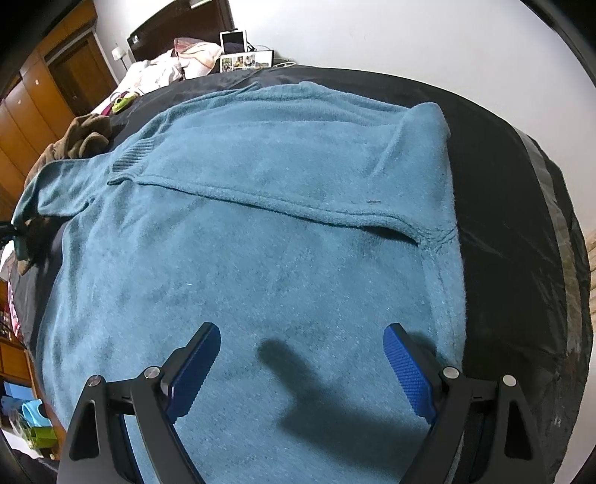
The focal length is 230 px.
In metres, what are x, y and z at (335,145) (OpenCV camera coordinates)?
(0.031, -0.099, 0.184)

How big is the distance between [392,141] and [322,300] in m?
0.146

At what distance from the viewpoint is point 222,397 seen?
118 millimetres

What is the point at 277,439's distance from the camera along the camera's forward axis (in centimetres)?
10.5

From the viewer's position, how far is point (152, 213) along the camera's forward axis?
0.181 metres

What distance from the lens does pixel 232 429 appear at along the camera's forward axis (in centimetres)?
10.9

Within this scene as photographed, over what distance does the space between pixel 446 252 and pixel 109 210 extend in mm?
325

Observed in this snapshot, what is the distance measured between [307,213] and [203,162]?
12.4 cm

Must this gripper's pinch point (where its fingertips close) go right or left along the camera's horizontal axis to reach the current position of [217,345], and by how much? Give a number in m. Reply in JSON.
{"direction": "left", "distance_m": 0.043}

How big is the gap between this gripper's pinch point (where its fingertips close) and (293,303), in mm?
14

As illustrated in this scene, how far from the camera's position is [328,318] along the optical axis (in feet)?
0.437

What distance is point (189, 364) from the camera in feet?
0.243

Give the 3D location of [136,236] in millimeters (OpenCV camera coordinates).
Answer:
(-155, -20, 176)

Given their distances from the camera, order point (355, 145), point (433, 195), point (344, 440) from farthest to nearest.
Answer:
point (355, 145) > point (433, 195) > point (344, 440)

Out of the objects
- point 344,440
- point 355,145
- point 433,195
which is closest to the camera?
point 344,440

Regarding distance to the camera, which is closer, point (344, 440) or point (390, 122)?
point (344, 440)

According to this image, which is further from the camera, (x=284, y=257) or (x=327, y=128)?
(x=327, y=128)

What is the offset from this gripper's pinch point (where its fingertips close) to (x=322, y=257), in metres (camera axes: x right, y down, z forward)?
(0.013, -0.037, 0.018)

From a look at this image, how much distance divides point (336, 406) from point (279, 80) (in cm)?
43.1

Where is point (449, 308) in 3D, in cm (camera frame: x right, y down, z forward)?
(8.6, 3.0, 11.0)

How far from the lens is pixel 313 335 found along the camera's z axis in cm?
13.0

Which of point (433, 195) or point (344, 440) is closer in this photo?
point (344, 440)

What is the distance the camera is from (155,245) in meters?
0.169

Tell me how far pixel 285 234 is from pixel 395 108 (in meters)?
0.210

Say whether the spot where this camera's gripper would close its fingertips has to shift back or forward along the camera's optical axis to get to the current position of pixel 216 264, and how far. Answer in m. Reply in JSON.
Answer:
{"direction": "forward", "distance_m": 0.026}

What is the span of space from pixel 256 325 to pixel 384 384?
3.40 inches

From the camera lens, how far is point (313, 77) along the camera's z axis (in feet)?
0.968
